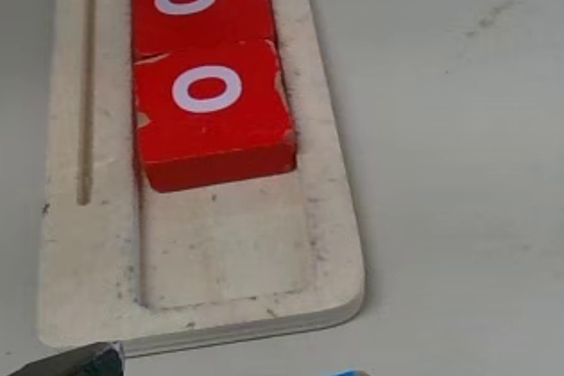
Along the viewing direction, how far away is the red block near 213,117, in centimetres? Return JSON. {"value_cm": 14.3}
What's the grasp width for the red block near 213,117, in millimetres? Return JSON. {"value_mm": 31}
